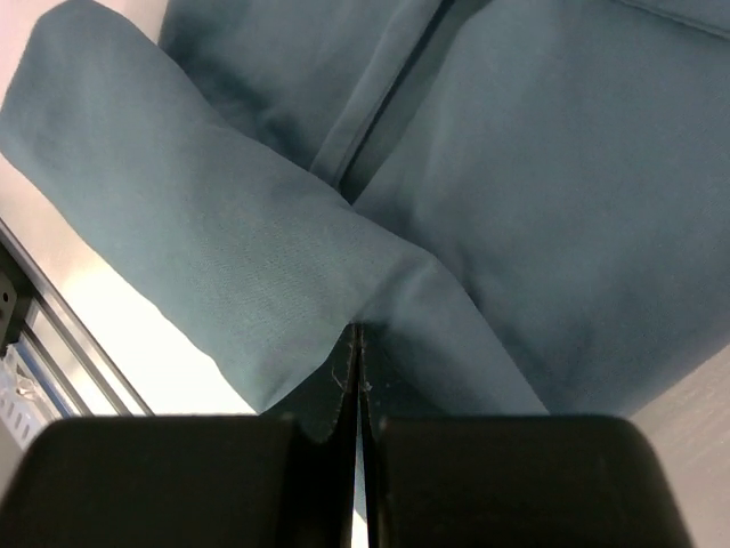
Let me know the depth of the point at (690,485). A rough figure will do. Approximately 14 centimetres
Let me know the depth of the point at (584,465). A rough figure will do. Approximately 3 centimetres
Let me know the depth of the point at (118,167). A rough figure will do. Approximately 16 centimetres
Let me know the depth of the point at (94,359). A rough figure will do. Approximately 27 centimetres
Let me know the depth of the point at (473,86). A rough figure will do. Approximately 14 centimetres
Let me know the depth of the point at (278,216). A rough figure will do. Approximately 14 centimetres
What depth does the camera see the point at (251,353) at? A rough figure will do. Approximately 15 centimetres
